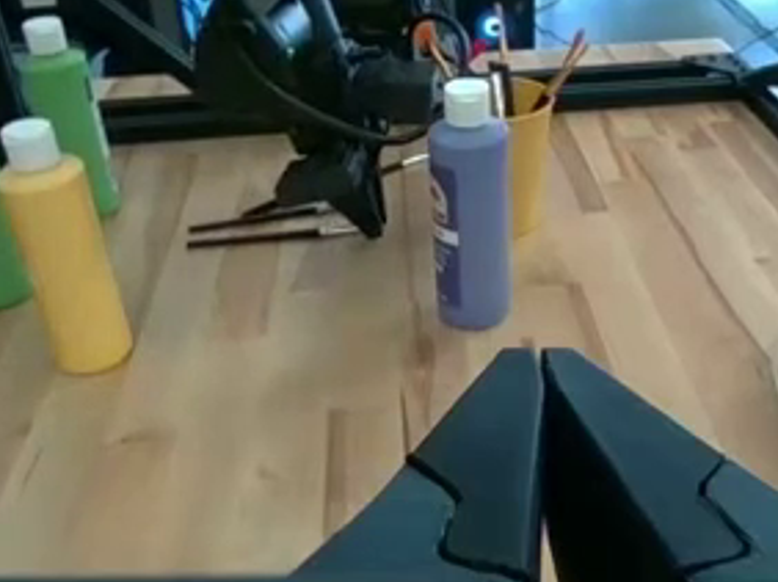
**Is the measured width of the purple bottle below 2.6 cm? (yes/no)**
No

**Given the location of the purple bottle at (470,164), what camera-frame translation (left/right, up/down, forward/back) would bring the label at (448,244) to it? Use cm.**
Right by 1.4 cm, up by 4.7 cm, back by 3.9 cm

